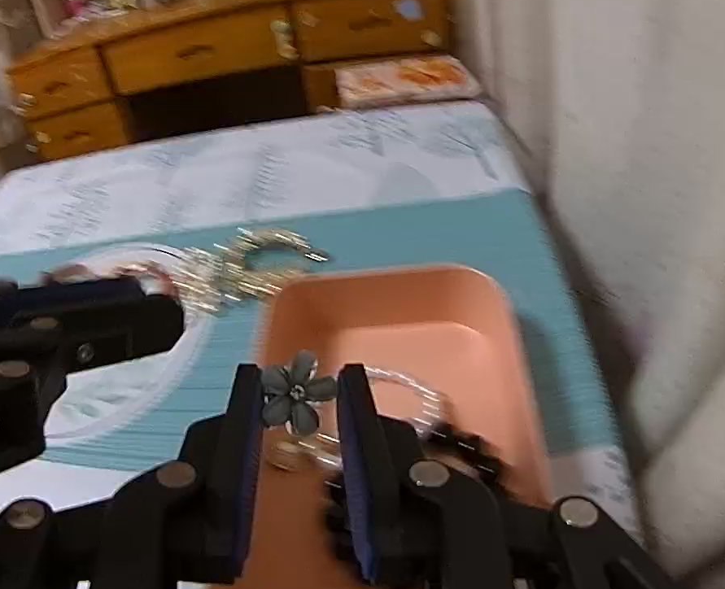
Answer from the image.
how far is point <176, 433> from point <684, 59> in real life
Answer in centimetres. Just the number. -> 39.5
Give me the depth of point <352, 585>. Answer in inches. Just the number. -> 7.6
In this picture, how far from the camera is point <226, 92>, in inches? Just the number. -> 45.9
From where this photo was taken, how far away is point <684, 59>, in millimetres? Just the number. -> 252
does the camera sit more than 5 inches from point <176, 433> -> Yes.
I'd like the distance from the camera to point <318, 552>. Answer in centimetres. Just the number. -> 20.6
